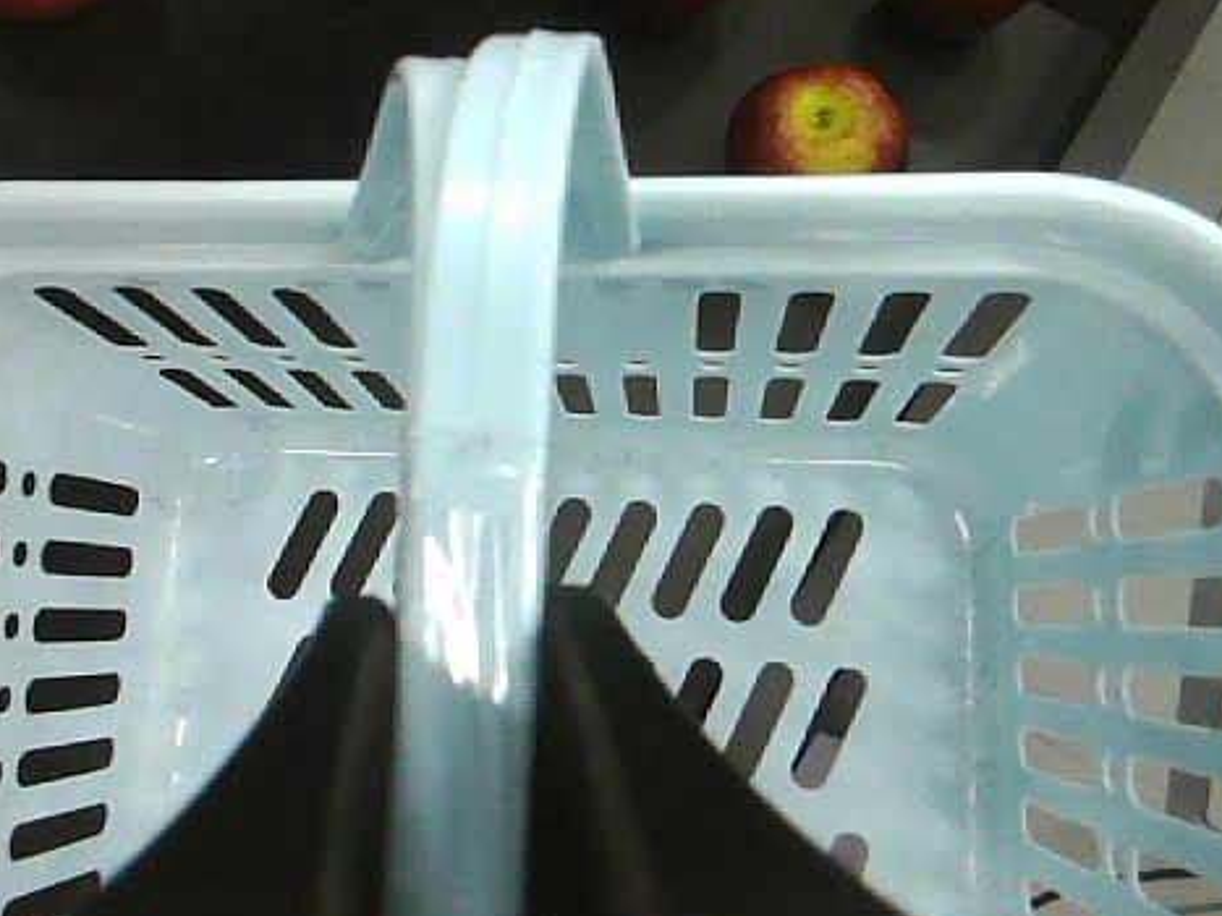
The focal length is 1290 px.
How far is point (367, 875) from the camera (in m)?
0.086
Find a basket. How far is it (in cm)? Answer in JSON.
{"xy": [940, 469], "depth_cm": 32.3}
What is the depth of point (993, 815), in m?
0.308
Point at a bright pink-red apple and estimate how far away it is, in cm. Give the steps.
Pixel: (817, 121)
Edges: (731, 119), (906, 119)
Size in pixels = 906 - 731 = 175 px
True size ≈ 6.9 cm
Distance = focal length · true size / size in pixels = 1290 · 6.9 / 175 = 50.9 cm
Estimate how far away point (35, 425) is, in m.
0.288
